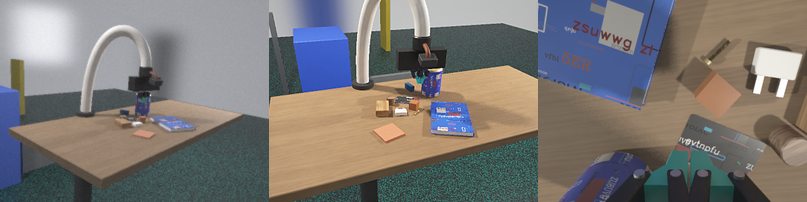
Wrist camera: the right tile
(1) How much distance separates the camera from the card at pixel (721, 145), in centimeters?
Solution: About 19.2 centimeters from the camera.
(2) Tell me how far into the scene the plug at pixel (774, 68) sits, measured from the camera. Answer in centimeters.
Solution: Somewhere near 15.5 centimeters.
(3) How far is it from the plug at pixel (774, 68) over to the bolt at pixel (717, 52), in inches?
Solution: Looks like 2.0 inches.
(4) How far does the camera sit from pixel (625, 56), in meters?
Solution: The camera is 0.163 meters from pixel (625, 56).
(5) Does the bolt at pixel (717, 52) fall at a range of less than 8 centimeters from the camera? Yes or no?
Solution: No.
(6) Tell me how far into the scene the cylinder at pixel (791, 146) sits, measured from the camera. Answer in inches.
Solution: 6.1 inches.
